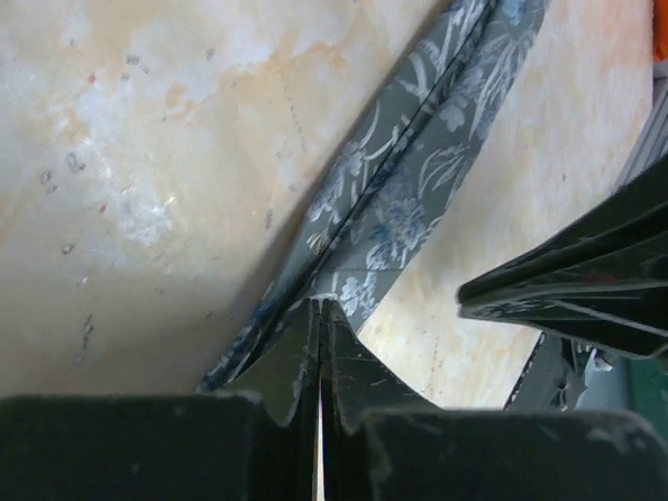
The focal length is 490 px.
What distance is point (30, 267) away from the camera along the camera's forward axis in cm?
10.1

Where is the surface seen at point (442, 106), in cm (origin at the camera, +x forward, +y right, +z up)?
(19.7, 4.4, 5.8)

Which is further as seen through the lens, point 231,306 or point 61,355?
point 231,306

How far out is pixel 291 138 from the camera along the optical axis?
0.15 meters

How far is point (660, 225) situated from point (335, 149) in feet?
0.37

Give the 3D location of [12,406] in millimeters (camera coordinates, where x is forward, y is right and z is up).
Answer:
(35, -24, -12)

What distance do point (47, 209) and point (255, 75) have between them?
68mm

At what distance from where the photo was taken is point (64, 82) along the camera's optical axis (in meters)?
0.10

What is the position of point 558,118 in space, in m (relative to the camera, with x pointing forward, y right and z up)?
(0.329, 0.151, 0.089)

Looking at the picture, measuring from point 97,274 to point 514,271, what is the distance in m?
0.15

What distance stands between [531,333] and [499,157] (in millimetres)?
137

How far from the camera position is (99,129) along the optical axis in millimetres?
109

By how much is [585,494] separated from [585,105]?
1.310ft

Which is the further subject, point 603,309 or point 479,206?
point 479,206

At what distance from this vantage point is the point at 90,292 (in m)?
0.11

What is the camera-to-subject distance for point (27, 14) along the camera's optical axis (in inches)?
3.75

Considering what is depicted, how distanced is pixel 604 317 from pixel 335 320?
0.12 m

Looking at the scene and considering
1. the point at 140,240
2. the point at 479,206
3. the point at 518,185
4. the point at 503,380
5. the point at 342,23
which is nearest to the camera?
the point at 140,240

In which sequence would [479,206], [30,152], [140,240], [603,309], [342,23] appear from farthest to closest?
[479,206] → [603,309] → [342,23] → [140,240] → [30,152]

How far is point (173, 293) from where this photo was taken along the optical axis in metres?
0.13

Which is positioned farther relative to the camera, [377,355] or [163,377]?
[377,355]

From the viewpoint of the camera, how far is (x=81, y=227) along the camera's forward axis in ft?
0.35

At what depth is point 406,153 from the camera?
0.18 metres
